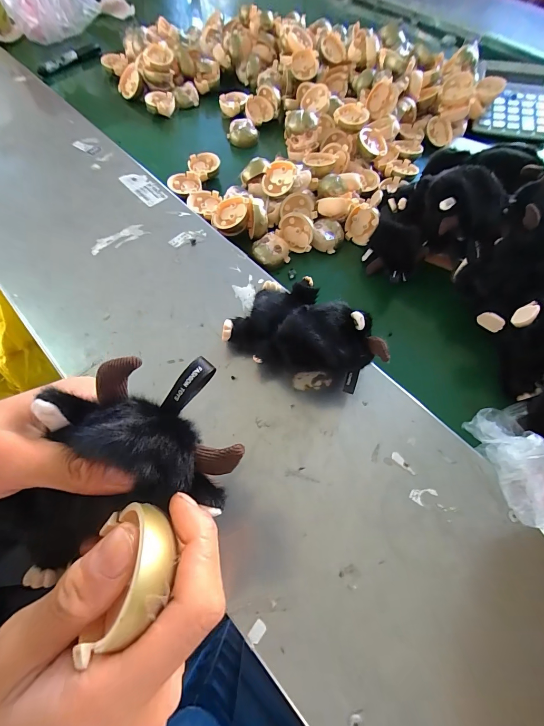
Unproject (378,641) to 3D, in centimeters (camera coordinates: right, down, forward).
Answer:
(7.5, 19.6, 22.7)

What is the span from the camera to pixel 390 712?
0.699 ft

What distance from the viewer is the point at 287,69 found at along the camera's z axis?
57.7cm

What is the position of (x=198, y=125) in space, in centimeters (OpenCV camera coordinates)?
(-13.0, -41.9, 57.0)

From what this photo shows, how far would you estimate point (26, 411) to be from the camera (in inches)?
6.33

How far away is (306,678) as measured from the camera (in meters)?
0.220

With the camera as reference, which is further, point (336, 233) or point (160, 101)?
point (160, 101)

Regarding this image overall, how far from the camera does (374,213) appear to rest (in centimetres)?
41.2

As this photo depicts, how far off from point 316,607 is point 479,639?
0.379 feet

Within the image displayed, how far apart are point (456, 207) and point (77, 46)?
2.582ft

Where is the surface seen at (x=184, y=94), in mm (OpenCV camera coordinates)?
(-153, -469, 564)

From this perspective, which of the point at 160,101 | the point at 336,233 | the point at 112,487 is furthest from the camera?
the point at 160,101

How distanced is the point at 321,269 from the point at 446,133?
14.79 inches

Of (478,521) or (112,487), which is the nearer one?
(112,487)

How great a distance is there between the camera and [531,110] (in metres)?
0.575

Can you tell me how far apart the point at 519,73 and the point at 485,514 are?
2.566 ft

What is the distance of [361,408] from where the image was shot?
0.308m

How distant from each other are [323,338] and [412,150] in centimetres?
46.4

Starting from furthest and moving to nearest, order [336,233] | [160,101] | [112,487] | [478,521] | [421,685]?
[160,101] → [336,233] → [478,521] → [421,685] → [112,487]

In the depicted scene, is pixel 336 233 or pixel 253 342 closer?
pixel 253 342

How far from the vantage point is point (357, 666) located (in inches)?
8.72

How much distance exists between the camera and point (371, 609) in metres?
0.236

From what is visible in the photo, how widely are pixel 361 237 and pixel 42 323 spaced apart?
1.321ft
